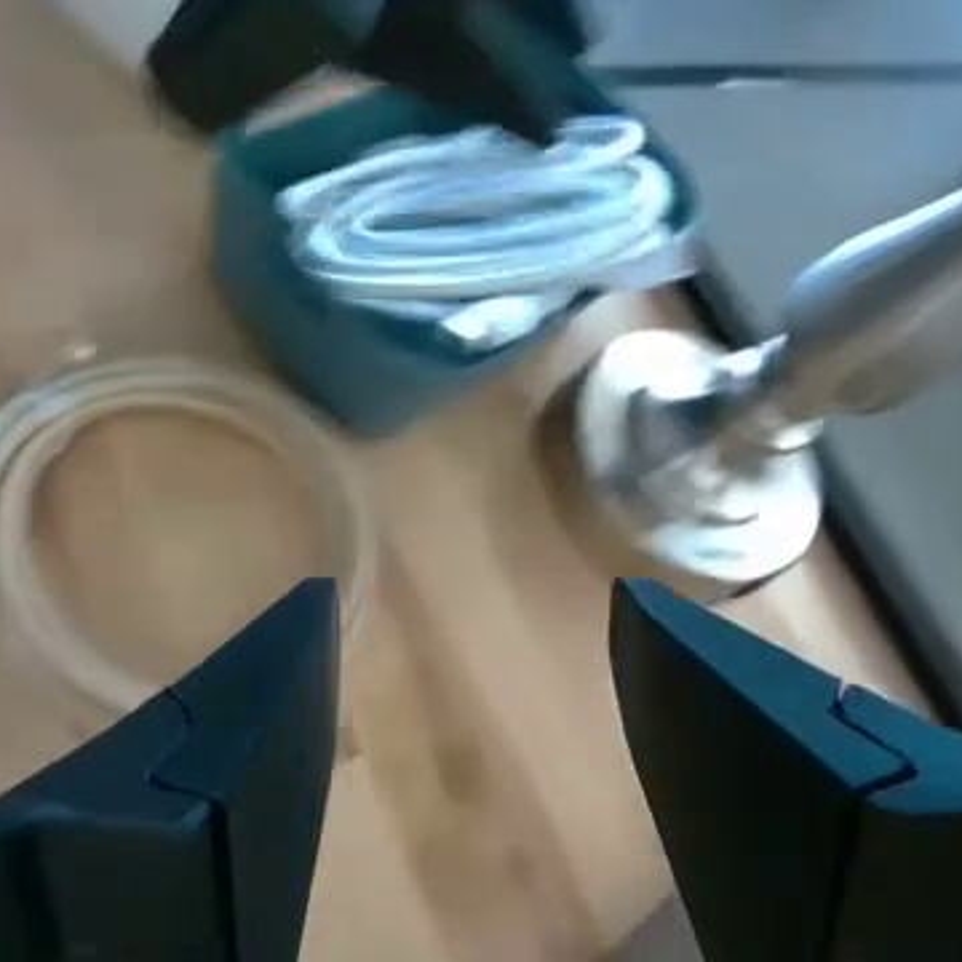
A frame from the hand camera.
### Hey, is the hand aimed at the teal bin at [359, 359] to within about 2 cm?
No.

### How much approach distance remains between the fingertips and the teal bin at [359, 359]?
The teal bin at [359, 359] is 212 mm ahead.

